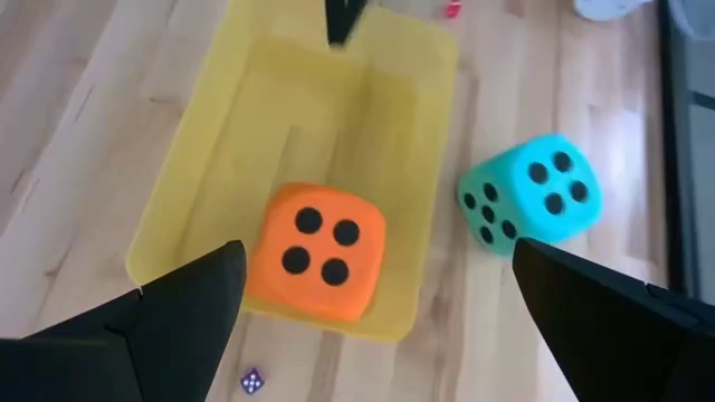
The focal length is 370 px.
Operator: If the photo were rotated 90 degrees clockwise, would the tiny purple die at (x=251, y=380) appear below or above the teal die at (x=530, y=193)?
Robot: above
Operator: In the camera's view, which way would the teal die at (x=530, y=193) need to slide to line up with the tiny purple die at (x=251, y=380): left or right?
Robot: left
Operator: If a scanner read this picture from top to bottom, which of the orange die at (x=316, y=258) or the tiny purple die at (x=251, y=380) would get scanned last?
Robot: the tiny purple die
